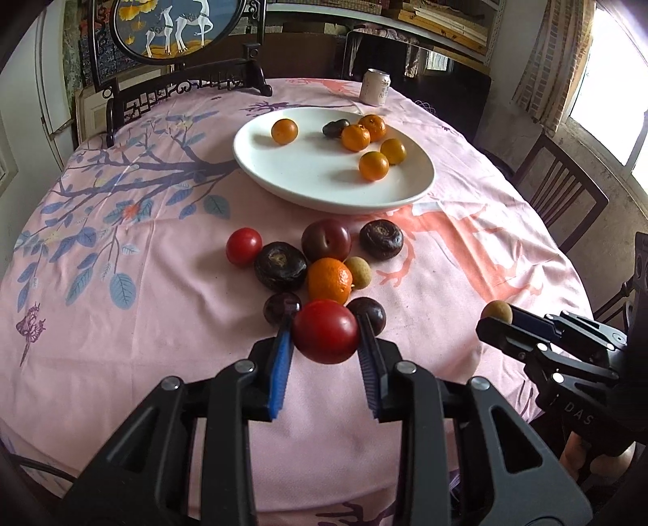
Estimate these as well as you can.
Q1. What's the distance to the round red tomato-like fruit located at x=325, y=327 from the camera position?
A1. ~4.1 in

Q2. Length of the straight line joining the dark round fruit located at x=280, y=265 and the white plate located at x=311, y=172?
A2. ~5.8 in

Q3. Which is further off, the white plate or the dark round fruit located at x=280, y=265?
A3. the white plate

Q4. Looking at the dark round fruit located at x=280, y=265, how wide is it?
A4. ~1.6 in

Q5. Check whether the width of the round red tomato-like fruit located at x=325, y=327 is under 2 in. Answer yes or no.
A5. yes

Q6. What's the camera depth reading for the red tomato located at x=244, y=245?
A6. ~7.3 in

